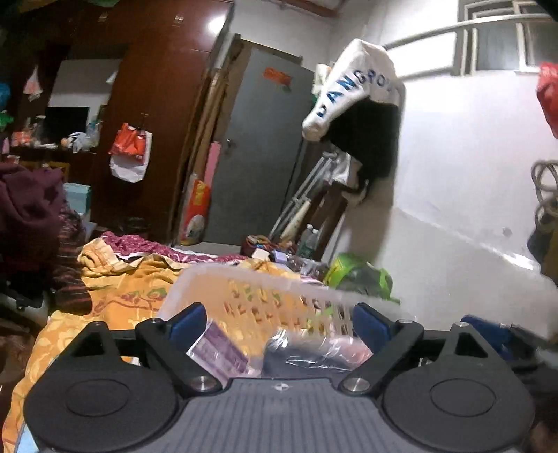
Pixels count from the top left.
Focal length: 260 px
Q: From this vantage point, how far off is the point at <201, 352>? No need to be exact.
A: About 8 inches.
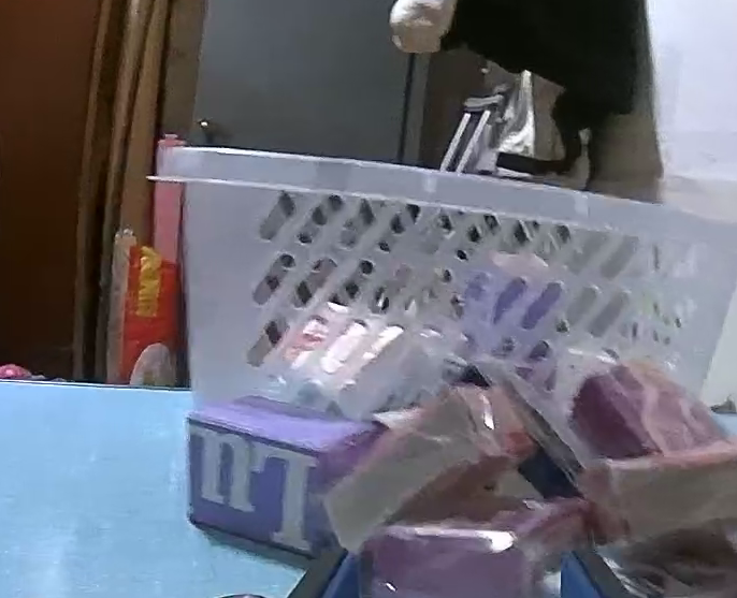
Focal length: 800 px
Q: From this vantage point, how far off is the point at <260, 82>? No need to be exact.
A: About 107 inches.
